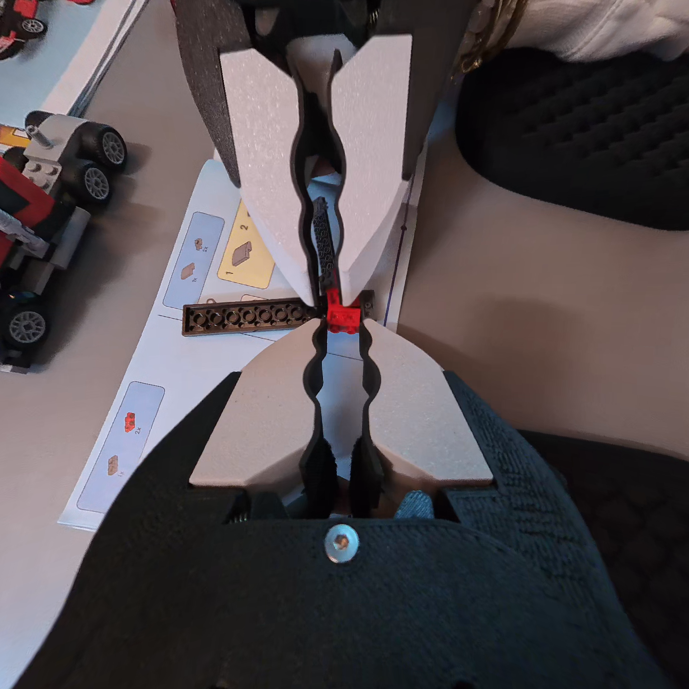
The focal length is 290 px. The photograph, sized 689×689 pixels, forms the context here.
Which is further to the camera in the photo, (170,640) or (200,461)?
(200,461)

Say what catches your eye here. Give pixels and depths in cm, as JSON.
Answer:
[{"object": "white sleeve", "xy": [596, 26], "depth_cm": 16.6}, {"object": "small lego car", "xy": [22, 26], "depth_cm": 18.3}, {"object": "open instruction booklet", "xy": [179, 373], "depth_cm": 14.3}, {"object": "long black studded plate", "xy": [242, 317], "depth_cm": 14.6}, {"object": "black quilted cushion", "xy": [574, 149], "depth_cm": 17.1}, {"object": "small red brick", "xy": [345, 317], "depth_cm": 14.2}]

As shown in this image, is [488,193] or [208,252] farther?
[488,193]

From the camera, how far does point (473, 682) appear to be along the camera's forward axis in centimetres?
3.6

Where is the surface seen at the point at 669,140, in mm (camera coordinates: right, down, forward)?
(201, -126, 179)

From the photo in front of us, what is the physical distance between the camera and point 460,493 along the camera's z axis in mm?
61

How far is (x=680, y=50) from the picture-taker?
187 mm

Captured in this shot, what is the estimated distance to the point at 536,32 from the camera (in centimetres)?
16.7

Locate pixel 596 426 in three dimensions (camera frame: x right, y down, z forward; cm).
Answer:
(13.3, 4.3, 15.3)

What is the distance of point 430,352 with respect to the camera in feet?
0.510

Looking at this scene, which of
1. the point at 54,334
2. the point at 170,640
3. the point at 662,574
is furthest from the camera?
the point at 54,334

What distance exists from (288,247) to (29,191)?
0.358 ft

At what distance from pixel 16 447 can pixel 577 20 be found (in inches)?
14.19

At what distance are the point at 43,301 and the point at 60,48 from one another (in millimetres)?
171

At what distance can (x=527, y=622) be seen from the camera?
0.135ft

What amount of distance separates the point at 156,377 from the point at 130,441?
30mm

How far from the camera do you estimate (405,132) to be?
10.1 centimetres

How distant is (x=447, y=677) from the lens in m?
0.037
